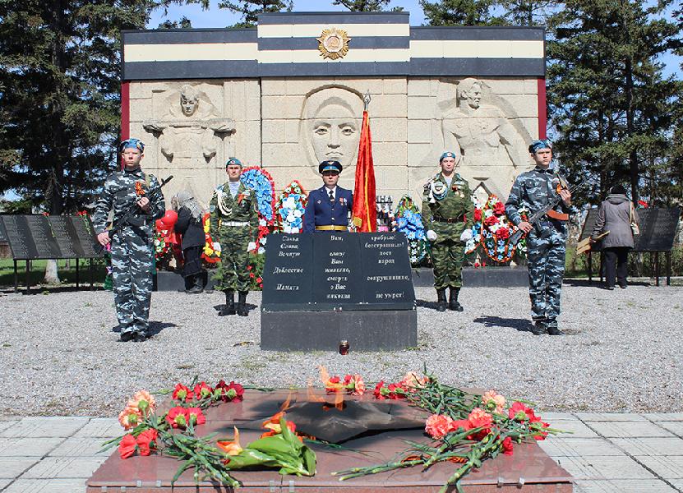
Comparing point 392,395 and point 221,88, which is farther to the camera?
point 221,88

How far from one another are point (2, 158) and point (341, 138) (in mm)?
9213

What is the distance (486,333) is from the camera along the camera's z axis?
8547 mm

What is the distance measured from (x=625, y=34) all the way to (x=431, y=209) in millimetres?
15634

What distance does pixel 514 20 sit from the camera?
31.6 metres

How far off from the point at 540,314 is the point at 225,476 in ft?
21.4

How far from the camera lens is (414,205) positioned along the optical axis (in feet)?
48.6

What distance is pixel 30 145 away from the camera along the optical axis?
67.7ft

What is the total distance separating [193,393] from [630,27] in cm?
2260

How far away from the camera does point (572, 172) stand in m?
26.3

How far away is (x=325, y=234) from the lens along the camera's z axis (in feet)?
25.6

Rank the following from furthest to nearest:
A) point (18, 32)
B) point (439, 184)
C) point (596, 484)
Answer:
point (18, 32), point (439, 184), point (596, 484)

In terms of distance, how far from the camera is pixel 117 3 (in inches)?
891

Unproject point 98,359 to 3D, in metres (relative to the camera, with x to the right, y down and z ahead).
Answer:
(-2.44, 1.13, 7.06)

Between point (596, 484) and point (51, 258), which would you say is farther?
point (51, 258)

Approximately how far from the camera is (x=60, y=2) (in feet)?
67.9

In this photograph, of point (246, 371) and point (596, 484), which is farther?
point (246, 371)

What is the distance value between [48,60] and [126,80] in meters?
5.47

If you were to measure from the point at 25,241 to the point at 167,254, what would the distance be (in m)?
2.80

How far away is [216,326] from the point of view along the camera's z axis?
364 inches

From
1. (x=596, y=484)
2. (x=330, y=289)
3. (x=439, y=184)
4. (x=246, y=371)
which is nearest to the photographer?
(x=596, y=484)

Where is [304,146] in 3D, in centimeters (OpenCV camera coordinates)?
(-83, -225, 1588)

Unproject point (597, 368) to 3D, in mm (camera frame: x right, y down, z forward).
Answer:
(2344, 1116, 6438)
